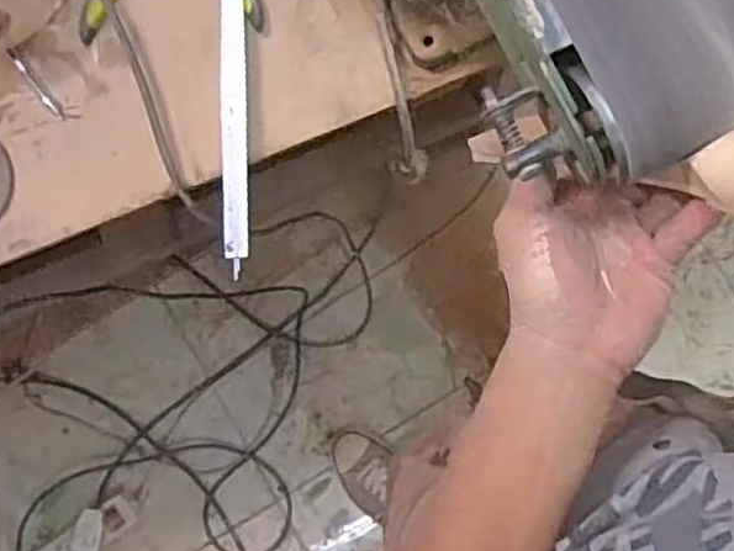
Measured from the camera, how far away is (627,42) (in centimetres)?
32.1

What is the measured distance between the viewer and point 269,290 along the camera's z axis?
130.8 centimetres

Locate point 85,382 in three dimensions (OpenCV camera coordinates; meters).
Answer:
(-0.446, 0.167, 1.335)

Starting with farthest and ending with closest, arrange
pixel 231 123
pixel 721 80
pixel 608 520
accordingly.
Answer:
pixel 231 123 → pixel 608 520 → pixel 721 80

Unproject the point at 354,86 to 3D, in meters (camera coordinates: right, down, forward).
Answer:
(-0.009, -0.145, 0.605)

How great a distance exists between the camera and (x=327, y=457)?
4.284ft

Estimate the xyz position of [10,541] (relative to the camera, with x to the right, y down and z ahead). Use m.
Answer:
(-0.551, 0.409, 1.334)

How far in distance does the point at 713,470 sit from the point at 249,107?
410 mm

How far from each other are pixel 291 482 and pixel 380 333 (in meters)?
0.275

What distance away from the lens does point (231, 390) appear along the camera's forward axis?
132.7cm

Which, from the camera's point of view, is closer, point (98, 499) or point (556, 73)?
point (556, 73)

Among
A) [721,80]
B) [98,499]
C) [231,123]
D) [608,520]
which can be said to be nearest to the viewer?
[721,80]

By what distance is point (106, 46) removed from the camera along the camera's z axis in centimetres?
61.9

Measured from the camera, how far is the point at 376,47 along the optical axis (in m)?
0.603

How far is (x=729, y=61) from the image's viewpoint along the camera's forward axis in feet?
1.048

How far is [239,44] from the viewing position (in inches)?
23.45

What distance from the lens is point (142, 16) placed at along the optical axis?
61.8 centimetres

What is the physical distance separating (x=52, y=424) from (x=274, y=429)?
0.349 m

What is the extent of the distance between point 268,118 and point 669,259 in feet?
1.098

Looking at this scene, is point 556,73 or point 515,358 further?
point 515,358

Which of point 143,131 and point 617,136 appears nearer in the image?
point 617,136

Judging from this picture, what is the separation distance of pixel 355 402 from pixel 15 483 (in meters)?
0.542

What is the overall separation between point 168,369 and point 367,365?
0.322 meters
